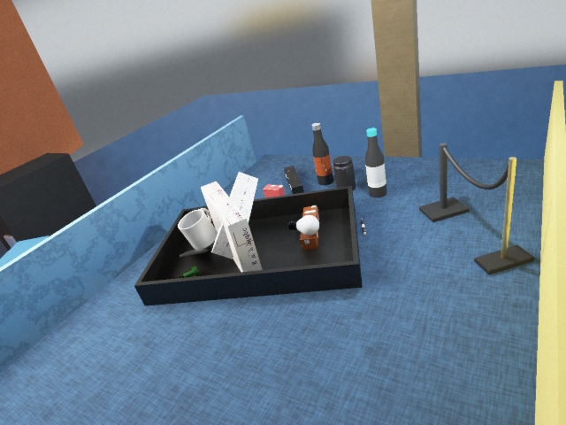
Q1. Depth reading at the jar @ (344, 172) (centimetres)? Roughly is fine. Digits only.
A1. 134

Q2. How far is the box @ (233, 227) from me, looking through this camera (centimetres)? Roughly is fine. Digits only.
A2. 100

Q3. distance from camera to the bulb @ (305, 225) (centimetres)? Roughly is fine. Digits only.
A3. 109

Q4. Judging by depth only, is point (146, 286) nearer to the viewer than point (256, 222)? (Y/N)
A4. Y

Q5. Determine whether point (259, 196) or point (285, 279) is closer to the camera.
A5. point (285, 279)

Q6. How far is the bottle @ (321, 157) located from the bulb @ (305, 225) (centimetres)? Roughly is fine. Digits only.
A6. 40

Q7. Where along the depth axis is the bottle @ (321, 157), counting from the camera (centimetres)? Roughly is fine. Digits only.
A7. 141

